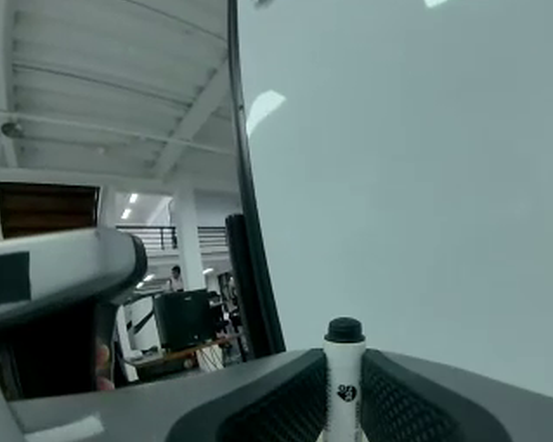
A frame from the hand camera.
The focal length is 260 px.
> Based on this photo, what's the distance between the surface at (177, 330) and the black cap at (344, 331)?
About 259.8 cm, straight-line.
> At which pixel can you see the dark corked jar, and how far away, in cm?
I don't see any dark corked jar in this image.
